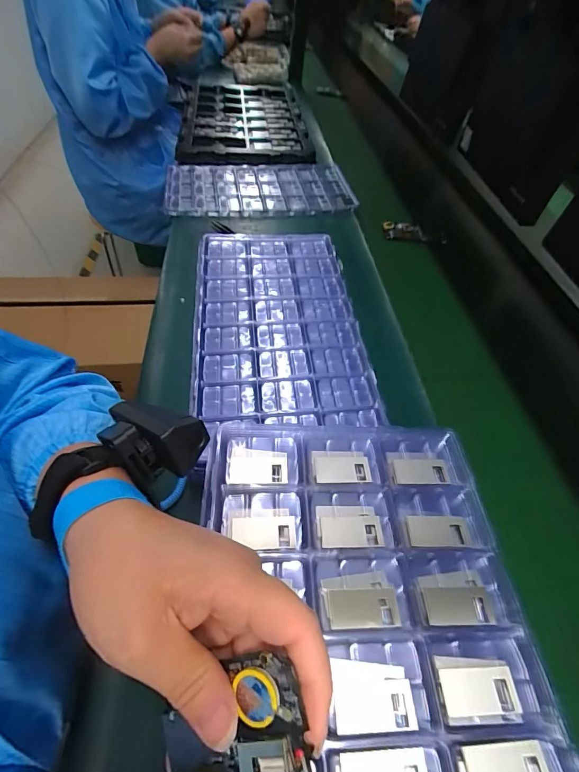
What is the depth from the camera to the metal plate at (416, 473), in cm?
31.1
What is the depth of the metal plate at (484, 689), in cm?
21.8
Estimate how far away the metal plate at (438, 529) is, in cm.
27.8
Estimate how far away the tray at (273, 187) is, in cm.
81.7
